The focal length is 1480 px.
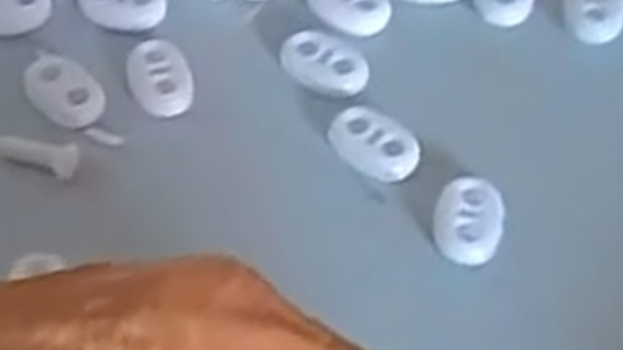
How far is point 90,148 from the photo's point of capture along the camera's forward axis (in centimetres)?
34.7

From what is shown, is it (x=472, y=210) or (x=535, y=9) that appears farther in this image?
(x=535, y=9)

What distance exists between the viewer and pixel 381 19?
0.376 meters

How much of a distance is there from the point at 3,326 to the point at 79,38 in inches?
6.37

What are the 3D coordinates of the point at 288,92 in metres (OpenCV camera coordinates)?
(-0.005, -0.020, 0.359)

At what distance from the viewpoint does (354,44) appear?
37.1 cm

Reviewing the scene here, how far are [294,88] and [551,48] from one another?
67mm

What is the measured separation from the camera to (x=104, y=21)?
370 millimetres

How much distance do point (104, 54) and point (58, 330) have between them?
0.528 feet

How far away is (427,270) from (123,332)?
0.135 metres

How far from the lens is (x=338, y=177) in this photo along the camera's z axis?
0.345 m

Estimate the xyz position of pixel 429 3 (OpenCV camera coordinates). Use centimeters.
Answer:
(3.0, -4.4, 38.3)

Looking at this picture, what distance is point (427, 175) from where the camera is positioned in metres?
0.349

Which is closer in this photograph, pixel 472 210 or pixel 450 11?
pixel 472 210

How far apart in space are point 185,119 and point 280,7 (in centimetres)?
4.4

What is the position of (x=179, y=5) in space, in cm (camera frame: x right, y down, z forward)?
(-3.4, -4.3, 37.6)

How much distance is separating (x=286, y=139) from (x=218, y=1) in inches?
1.93

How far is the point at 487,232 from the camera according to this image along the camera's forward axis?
0.337 meters

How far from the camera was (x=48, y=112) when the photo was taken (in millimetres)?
349

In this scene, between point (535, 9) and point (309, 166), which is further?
point (535, 9)

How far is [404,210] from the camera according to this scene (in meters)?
0.344
